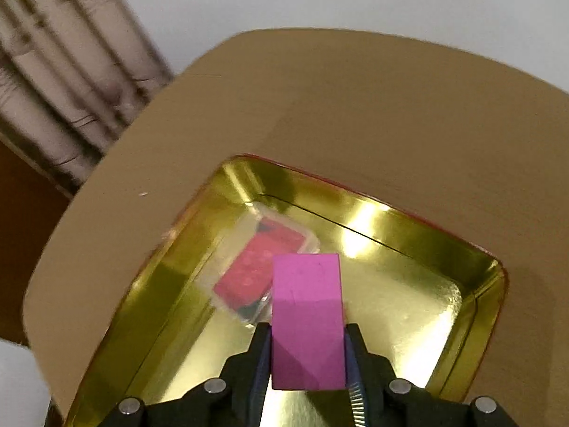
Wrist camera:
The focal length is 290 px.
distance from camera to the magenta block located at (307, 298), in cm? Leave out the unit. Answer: 12.5
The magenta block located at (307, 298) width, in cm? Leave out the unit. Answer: 3.0
